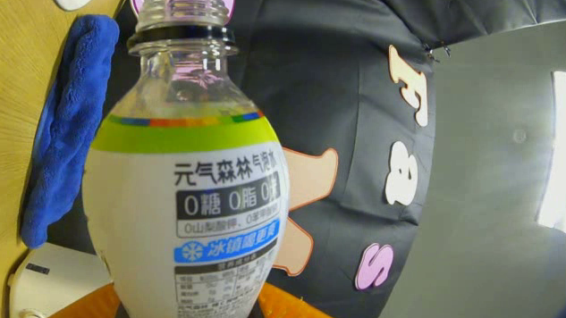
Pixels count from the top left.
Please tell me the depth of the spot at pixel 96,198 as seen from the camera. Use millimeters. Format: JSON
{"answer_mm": 60}
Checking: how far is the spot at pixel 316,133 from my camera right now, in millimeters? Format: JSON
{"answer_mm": 637}
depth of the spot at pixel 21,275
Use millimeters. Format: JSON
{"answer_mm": 159}
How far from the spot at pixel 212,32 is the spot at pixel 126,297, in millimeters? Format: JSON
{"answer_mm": 94}
